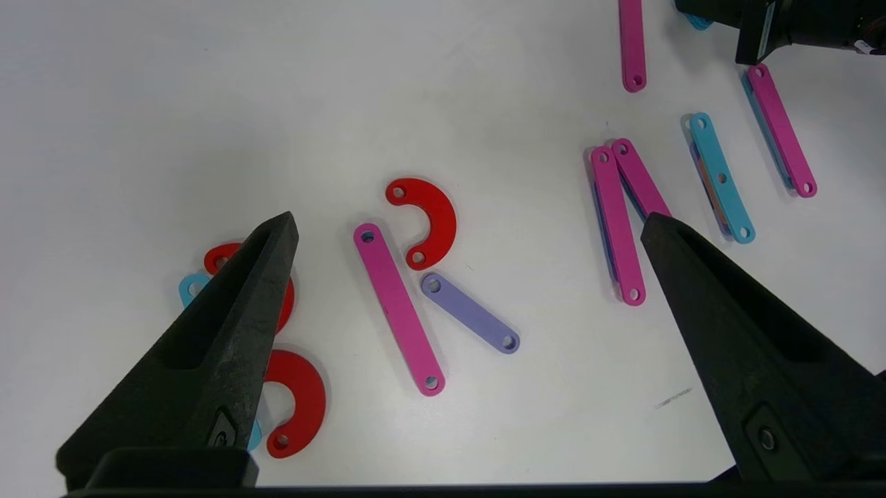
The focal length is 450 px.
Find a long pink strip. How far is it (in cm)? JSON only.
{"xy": [626, 261], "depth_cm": 35.1}
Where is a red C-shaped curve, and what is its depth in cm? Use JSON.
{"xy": [410, 191], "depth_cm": 33.2}
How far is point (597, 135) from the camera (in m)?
0.371
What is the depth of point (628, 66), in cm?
37.8
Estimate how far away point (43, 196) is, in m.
0.289
